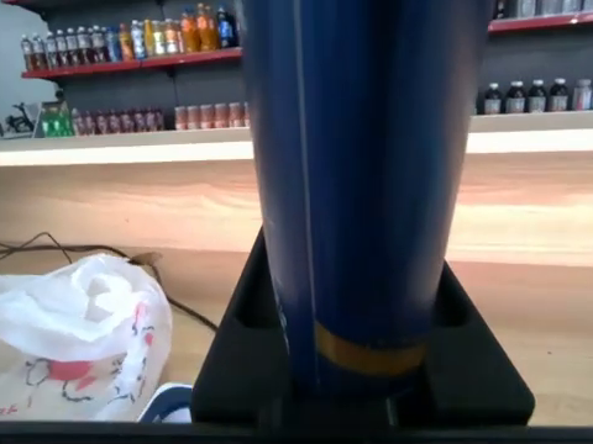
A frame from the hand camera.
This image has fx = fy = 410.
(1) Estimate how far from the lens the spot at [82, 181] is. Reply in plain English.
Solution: Measured from the camera, the spot at [82, 181] is 63.1 centimetres away.
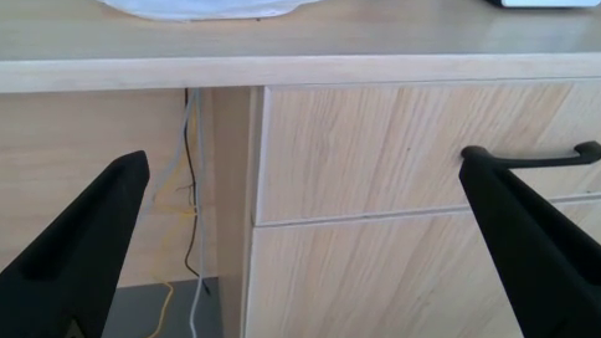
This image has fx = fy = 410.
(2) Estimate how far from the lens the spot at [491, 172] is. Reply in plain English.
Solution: Measured from the camera, the spot at [491, 172] is 11.9 centimetres away.
